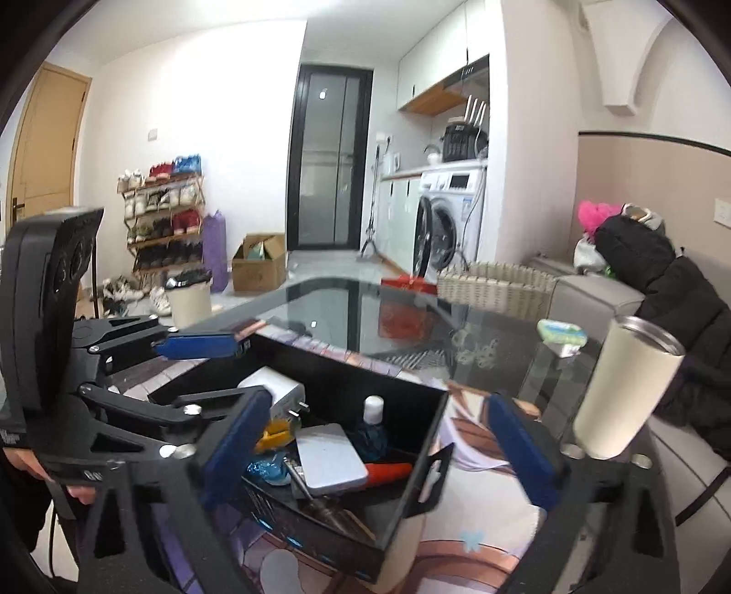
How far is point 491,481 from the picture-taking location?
183 millimetres

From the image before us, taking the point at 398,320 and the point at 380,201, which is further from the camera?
the point at 380,201

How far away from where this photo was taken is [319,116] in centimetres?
219.0

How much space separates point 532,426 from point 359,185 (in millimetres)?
2855

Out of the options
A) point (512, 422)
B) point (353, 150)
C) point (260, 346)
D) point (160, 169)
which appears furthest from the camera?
point (353, 150)

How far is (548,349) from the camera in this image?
15.66 inches

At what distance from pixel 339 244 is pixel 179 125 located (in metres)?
1.98

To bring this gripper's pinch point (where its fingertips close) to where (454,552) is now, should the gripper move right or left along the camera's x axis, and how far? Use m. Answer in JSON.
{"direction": "right", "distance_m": 0.048}

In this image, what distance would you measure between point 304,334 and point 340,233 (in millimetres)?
2550

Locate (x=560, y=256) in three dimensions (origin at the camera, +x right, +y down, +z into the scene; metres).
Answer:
(0.941, -0.314, 1.208)

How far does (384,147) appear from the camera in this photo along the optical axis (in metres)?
2.46

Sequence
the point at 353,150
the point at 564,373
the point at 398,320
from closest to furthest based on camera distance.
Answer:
1. the point at 564,373
2. the point at 398,320
3. the point at 353,150

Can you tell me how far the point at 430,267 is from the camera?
143.1 cm

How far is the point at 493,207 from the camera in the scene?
1.06 m

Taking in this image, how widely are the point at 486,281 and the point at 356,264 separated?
1940mm

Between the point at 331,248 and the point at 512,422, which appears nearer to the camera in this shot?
the point at 512,422

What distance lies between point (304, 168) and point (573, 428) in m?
2.82

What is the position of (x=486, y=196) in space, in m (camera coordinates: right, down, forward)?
(0.474, -0.530, 1.085)

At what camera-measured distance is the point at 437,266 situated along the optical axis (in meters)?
1.40

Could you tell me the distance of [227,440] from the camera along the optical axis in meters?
0.07

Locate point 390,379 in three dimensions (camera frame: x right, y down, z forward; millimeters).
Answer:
(9, 43, 193)

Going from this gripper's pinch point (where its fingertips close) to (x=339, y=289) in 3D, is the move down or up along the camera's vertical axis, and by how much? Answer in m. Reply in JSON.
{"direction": "up", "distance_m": 0.096}

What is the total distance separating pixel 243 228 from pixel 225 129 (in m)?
0.82

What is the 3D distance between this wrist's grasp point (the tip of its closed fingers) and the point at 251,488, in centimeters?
8.0

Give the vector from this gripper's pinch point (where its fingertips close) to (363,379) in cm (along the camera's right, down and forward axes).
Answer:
(-1.2, 0.9, 7.2)

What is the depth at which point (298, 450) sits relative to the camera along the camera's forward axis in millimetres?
189

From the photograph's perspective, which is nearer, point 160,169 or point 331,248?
point 160,169
